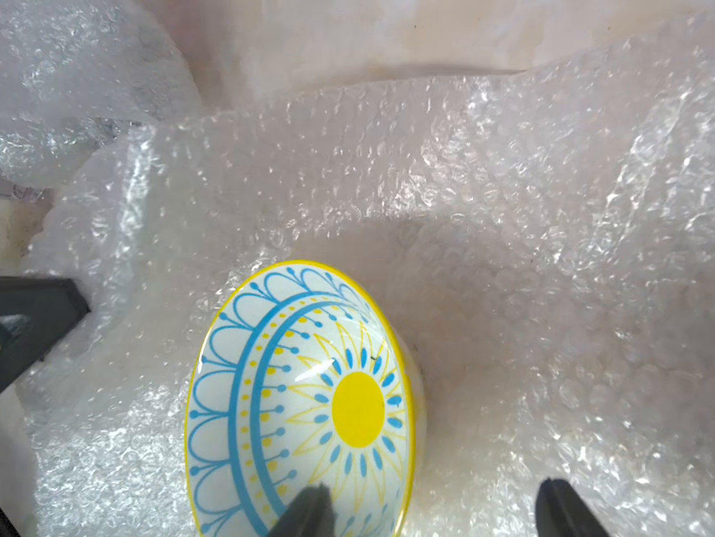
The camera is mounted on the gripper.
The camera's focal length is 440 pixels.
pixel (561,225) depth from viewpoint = 6.7 in
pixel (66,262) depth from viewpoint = 9.6 in
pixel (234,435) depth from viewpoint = 8.4 in
